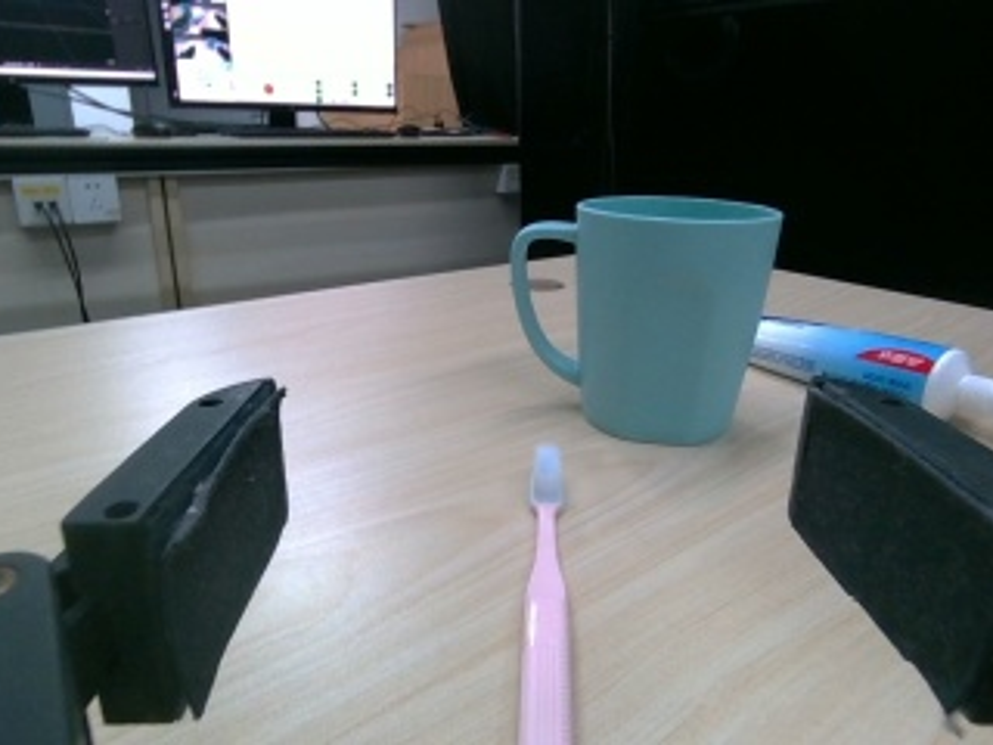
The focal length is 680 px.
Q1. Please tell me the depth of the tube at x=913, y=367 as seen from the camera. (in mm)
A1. Approx. 319 mm.

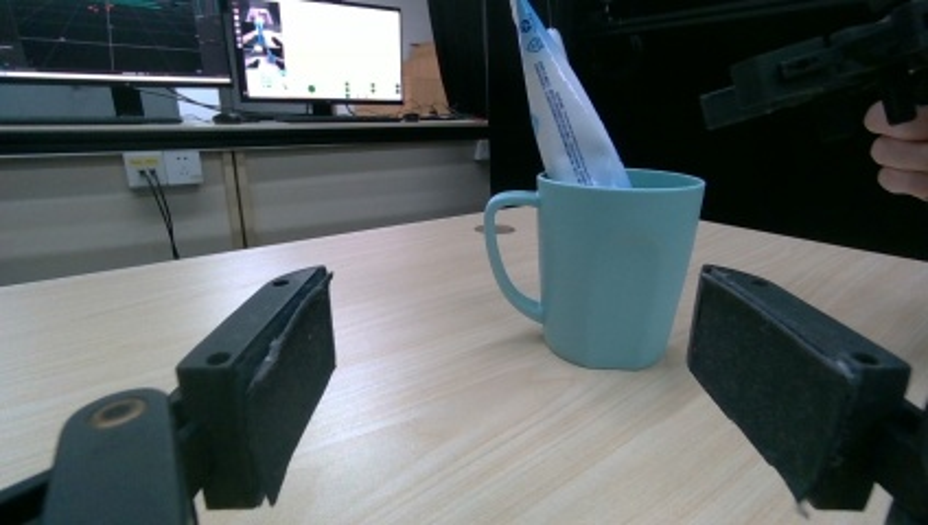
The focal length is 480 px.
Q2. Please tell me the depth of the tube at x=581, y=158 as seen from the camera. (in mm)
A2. Approx. 262 mm.

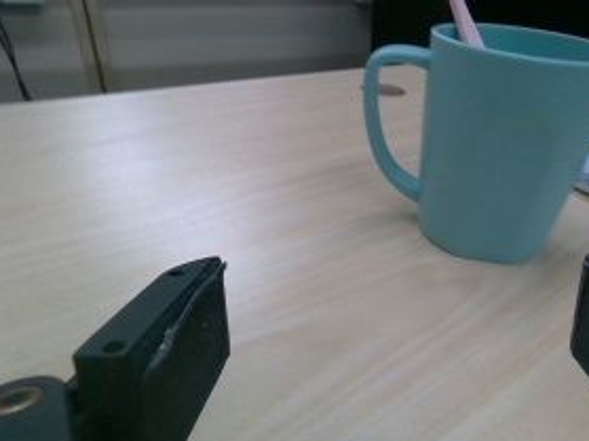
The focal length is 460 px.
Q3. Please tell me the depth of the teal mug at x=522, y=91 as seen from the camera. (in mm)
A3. Approx. 179 mm.

